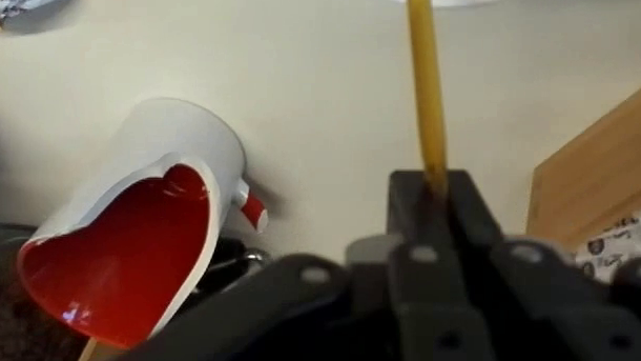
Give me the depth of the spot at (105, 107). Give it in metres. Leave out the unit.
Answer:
0.442
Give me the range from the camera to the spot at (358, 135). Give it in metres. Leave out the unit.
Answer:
0.402
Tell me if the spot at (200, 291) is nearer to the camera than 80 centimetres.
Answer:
Yes
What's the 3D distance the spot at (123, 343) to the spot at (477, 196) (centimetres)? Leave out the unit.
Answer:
29.1
